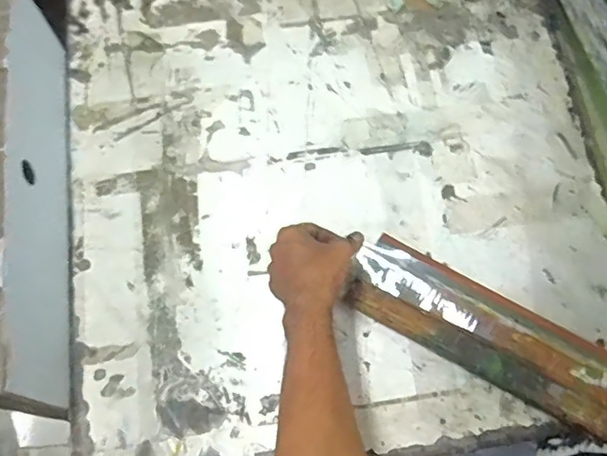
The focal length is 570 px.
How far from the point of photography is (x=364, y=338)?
62.3 centimetres

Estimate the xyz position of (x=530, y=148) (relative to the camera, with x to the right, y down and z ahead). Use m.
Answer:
(0.288, -0.098, 0.704)

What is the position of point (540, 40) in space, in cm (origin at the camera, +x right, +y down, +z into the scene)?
(32.2, -24.9, 76.6)

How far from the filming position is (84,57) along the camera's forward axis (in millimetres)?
790

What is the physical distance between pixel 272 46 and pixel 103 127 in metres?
0.242

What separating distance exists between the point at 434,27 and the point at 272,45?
220mm

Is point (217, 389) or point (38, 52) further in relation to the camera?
point (38, 52)

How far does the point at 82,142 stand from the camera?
2.448 feet

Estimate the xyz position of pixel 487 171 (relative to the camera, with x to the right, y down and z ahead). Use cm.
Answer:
(23.0, -6.9, 69.6)

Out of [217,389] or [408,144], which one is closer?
[217,389]

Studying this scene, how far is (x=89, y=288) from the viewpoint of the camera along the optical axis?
0.667m

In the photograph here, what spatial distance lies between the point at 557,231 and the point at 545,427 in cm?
23.3

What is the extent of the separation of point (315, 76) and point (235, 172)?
169 mm

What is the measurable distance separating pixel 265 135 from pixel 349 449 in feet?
1.463

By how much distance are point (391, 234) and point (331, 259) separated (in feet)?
0.495

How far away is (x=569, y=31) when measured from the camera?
0.763m

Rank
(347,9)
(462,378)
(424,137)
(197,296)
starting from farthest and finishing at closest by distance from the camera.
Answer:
1. (347,9)
2. (424,137)
3. (197,296)
4. (462,378)

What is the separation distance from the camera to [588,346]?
58.9 centimetres

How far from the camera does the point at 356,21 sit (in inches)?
31.15

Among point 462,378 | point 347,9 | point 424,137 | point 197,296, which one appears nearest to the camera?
point 462,378

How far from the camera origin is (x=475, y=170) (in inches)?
27.52

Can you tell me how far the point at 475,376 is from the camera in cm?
59.6
